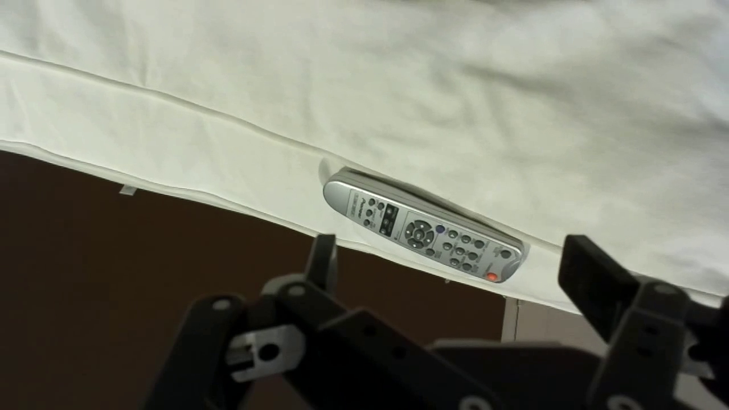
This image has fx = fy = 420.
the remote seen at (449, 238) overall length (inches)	6.5
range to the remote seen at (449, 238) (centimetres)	32.6
